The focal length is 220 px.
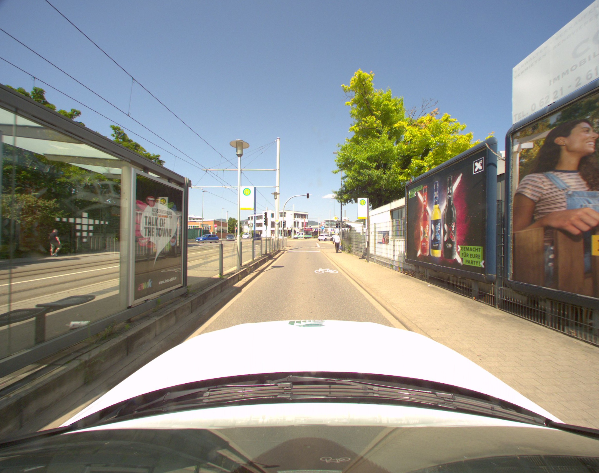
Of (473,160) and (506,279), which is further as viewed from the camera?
(473,160)

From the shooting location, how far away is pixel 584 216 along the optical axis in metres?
2.92

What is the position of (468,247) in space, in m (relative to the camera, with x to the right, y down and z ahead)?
(3.64, 0.26, 4.95)

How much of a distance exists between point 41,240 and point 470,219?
73.0ft

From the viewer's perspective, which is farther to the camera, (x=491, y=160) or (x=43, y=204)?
(x=43, y=204)

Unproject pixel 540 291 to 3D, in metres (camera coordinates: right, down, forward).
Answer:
(3.58, 0.84, 3.39)

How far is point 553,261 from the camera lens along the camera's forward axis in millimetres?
3261

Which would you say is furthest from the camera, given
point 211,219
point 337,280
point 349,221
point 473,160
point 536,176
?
point 211,219

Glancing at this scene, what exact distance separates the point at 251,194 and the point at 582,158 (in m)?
10.7

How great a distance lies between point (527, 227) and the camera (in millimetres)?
3632

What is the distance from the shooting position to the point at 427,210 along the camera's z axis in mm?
6662

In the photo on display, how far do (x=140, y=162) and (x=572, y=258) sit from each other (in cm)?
611

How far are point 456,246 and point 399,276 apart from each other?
8.27 ft

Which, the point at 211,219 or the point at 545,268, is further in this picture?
the point at 211,219

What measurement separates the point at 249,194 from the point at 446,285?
9250 millimetres

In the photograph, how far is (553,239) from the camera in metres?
3.26

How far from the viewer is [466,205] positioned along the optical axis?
5.03m

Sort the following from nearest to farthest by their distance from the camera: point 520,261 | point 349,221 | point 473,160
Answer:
point 520,261, point 473,160, point 349,221

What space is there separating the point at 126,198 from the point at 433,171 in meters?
7.01

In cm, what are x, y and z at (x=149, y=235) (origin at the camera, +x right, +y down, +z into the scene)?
(-233, 1, 339)

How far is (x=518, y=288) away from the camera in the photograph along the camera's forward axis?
379 centimetres

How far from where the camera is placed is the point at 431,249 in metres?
6.44

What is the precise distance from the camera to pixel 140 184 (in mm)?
3184
